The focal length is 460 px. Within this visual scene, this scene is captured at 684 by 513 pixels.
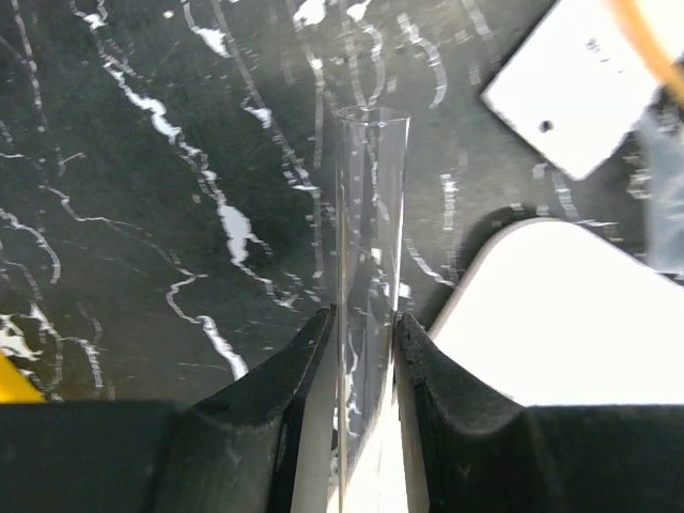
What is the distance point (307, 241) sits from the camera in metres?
0.219

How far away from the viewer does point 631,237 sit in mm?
228

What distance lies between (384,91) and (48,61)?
13.4 cm

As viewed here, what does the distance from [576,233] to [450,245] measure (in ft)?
0.196

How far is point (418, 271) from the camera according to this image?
22.7 cm

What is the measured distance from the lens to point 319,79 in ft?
0.642

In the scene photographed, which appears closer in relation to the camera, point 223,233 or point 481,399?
point 481,399

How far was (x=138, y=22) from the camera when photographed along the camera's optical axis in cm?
18.5

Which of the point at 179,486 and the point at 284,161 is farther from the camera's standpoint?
the point at 284,161

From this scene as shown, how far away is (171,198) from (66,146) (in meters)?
0.045

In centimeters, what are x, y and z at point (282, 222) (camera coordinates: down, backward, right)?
(-1.5, -21.5, -2.7)

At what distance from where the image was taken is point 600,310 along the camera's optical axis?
23.4cm

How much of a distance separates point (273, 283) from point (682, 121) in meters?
0.212

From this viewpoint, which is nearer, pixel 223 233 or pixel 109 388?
pixel 223 233

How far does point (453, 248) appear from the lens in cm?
22.4

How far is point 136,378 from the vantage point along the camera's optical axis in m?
0.237

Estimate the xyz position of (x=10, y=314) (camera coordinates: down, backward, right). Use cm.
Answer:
(2.7, -22.2, -15.3)

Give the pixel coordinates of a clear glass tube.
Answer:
(368,214)
